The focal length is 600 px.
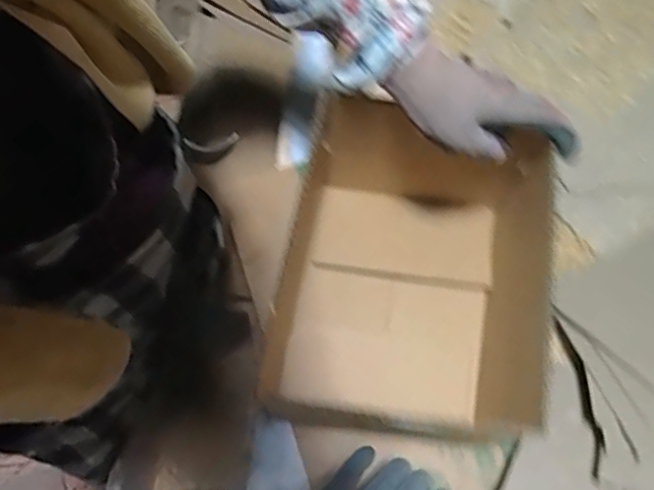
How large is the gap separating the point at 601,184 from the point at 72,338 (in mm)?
560

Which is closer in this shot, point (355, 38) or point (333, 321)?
point (355, 38)

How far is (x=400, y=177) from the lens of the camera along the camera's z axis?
61.3cm

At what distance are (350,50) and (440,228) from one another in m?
0.260

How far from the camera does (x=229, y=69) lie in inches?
29.82

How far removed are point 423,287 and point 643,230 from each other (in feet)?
0.792

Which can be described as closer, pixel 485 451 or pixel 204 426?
pixel 485 451

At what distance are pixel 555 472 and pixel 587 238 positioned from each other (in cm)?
24.2

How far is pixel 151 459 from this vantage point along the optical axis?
697 mm

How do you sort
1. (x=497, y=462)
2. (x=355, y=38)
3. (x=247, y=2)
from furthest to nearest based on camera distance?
(x=247, y=2) > (x=497, y=462) > (x=355, y=38)

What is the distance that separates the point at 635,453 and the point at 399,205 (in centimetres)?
31.1

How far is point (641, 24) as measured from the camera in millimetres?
649

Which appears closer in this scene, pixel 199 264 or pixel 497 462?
pixel 497 462

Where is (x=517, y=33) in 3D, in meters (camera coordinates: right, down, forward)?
(0.213, -0.237, 0.675)

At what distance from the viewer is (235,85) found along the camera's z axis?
0.753 meters

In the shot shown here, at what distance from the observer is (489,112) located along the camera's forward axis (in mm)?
445

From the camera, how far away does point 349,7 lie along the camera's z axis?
0.410m

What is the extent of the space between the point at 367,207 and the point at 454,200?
9.3 centimetres

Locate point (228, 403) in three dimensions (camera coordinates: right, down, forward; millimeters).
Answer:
(-119, 191, 712)

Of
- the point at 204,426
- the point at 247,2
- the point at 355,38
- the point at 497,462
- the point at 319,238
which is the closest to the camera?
the point at 355,38

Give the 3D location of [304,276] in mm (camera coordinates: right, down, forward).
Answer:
(-23, 32, 603)

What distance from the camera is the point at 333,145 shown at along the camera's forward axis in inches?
21.95

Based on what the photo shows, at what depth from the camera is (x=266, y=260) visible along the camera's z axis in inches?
24.52
